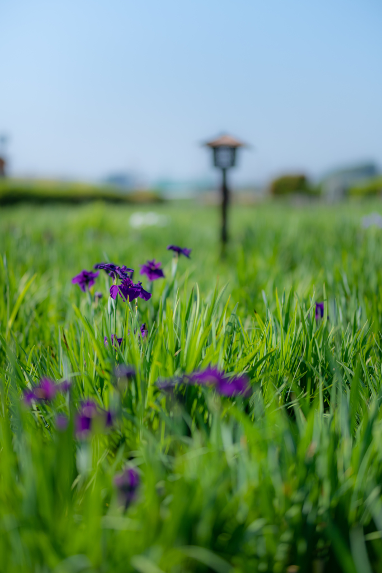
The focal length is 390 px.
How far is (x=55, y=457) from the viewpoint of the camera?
90cm

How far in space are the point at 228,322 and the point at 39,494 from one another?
0.97 meters

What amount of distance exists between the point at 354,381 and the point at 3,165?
28.9m

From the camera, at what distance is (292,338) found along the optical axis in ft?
5.21

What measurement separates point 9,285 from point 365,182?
29320 millimetres

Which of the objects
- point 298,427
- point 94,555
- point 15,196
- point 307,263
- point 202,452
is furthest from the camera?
point 15,196

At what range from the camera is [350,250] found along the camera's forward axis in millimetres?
3973

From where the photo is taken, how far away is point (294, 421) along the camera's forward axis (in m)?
1.53

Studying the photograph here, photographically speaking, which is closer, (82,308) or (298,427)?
(298,427)

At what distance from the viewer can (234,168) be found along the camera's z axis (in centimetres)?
495

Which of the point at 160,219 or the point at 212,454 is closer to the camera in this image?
the point at 212,454

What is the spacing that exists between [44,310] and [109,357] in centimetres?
137

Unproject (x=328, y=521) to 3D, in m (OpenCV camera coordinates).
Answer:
(0.31, 0.53, 0.87)

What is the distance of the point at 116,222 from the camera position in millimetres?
7062

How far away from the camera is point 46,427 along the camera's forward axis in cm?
130

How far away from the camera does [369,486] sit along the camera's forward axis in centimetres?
94

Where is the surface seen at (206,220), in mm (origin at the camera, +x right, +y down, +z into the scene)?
(366, -1591, 9359)

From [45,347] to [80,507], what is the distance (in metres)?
1.11

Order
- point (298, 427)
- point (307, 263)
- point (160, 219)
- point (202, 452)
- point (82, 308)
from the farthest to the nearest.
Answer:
point (160, 219) > point (307, 263) > point (82, 308) > point (298, 427) > point (202, 452)

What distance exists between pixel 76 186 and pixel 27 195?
4424 mm

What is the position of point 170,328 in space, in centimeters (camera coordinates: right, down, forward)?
(-7, 15, 140)

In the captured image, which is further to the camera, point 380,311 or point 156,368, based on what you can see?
point 380,311

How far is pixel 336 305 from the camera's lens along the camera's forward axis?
209 centimetres
